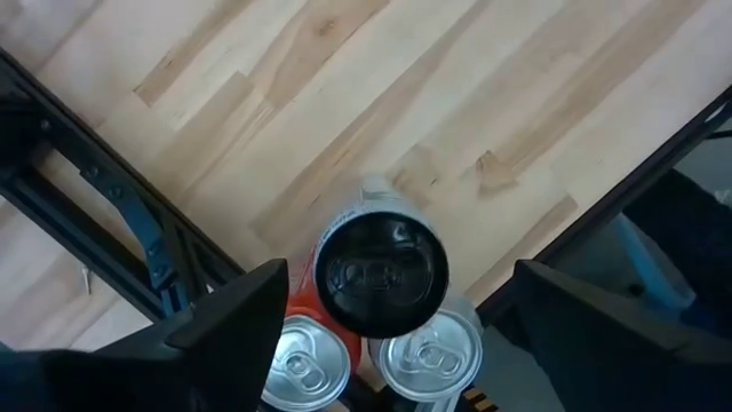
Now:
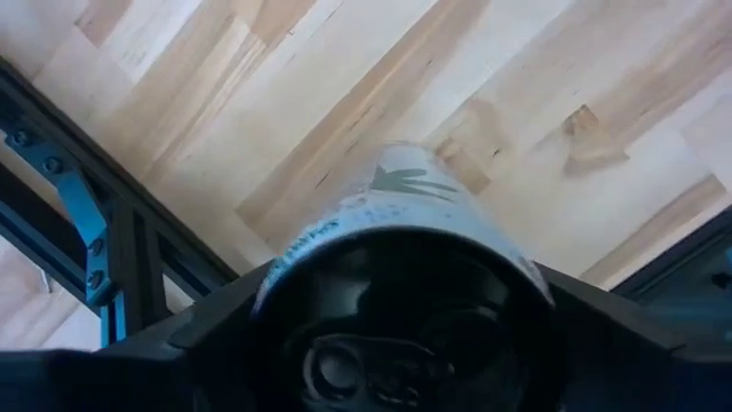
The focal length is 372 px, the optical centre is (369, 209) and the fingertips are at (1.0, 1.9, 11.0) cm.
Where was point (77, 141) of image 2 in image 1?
[131, 175]
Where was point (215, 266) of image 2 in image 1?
[231, 265]
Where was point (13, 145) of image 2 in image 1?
[87, 177]
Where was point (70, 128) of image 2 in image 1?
[125, 166]
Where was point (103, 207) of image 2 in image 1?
[156, 221]
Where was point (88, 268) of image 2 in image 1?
[149, 264]
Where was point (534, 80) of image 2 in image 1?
[456, 134]
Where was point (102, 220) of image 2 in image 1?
[159, 228]
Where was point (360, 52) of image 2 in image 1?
[341, 113]
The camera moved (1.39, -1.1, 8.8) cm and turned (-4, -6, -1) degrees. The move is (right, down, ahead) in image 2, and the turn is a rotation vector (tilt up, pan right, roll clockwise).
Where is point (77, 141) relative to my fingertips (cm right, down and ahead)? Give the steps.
Same point in image 1: (131, 175)
Lens distortion: small
With the camera's turn undone = (131, 175) rotated by (4, 6, 1) degrees = (182, 148)
Parallax in x = 182 − 77 = 105 px
Pixels from centre = 182 − 369 = -187 px
Depth = (focal length × move right − pixels from centre × move ahead) / parallax = (372 × 1.39 − (-187) × 8.8) / 105 = (517.08 − (-1645.6)) / 105 = 2162.68 / 105 = 20.6 cm
Right of the camera ≈ -16.4 cm
Down from the camera ≈ -3.9 cm
Offset = (right, down, depth) − fingertips = (-16.4, -3.9, 20.6) − (1.0, 1.9, 11.0) = (-17.4, -5.8, 9.6) cm
Between the fingers? no
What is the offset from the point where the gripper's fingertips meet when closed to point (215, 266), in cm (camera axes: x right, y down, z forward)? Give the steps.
Same point in image 1: (231, 265)
Lens distortion: small
With the camera's turn undone = (231, 265) rotated by (4, 6, 1) degrees = (274, 235)
Parallax in x = 274 − 215 = 59 px
Pixels from centre = 274 − 369 = -95 px
Depth = (focal length × move right − pixels from centre × move ahead) / parallax = (372 × 1.39 − (-95) × 8.8) / 59 = (517.08 − (-836)) / 59 = 1353.08 / 59 = 22.9 cm
Right of the camera = (x − centre x) × depth / focal length = (215 − 369) × 22.9 / 372 = -9.5 cm
Down from the camera = (y − centre y) × depth / focal length = (266 − 209) × 22.9 / 372 = 3.5 cm
Offset = (right, down, depth) − fingertips = (-9.5, 3.5, 22.9) − (1.0, 1.9, 11.0) = (-10.5, 1.6, 11.9) cm
Between the fingers? no
